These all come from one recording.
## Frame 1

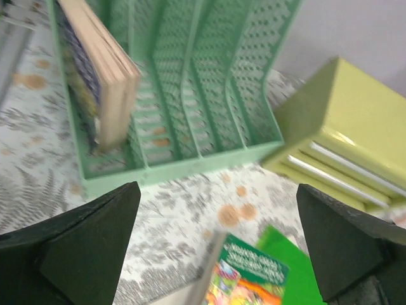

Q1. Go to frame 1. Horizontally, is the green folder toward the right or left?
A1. right

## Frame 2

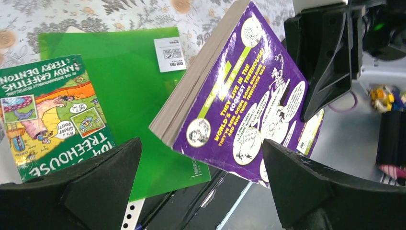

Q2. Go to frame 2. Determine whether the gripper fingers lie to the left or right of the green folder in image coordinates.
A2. right

